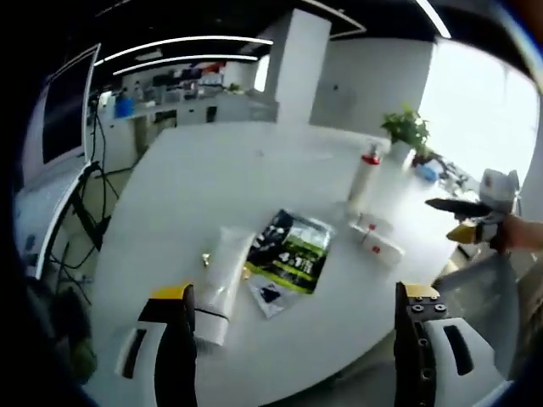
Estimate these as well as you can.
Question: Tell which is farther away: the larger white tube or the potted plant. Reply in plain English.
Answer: I'd go with the potted plant.

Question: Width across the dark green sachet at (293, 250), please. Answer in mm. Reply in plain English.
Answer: I'd put it at 115 millimetres.

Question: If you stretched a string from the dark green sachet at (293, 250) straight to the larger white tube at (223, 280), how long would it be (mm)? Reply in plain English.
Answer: Straight line: 123 millimetres.

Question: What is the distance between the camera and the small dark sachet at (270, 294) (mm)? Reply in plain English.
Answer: Its depth is about 215 millimetres.

